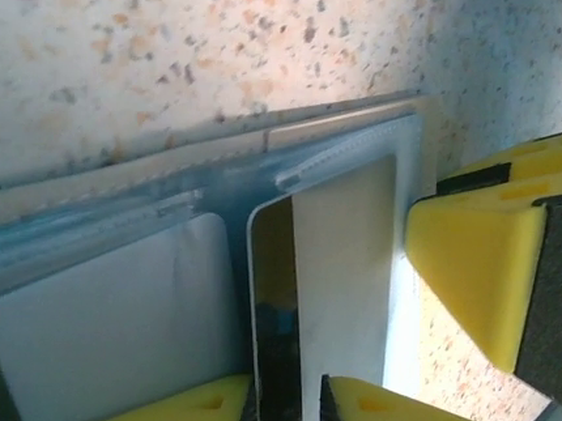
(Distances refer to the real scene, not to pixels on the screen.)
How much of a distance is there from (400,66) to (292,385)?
0.08m

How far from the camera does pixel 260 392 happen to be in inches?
3.90

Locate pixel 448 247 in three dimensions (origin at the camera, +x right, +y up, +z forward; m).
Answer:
(0.037, -0.008, 0.112)

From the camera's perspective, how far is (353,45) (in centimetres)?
10.7

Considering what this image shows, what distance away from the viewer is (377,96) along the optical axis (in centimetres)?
11.5

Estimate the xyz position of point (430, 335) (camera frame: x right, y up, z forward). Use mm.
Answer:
(47, -40, 160)

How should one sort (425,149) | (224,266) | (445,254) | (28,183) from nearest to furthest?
(28,183) < (224,266) < (445,254) < (425,149)

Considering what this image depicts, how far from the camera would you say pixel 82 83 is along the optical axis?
7.2cm

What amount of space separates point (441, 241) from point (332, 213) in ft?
0.09

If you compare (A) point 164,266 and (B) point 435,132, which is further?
(B) point 435,132

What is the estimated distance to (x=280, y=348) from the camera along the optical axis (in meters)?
0.10

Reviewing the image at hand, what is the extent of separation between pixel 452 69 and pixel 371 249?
0.175ft

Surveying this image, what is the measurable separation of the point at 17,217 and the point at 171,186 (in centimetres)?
2.4

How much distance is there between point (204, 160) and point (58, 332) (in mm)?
35

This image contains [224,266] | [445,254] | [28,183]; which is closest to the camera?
[28,183]

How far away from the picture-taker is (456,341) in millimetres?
175

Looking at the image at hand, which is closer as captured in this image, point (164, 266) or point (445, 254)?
point (164, 266)

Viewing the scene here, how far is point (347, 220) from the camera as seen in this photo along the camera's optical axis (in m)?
0.11

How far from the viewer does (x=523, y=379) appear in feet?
0.33

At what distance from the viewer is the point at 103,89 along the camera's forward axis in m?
0.07

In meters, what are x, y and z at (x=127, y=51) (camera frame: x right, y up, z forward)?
(-0.023, 0.023, 0.075)

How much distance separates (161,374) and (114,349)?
1.0 cm
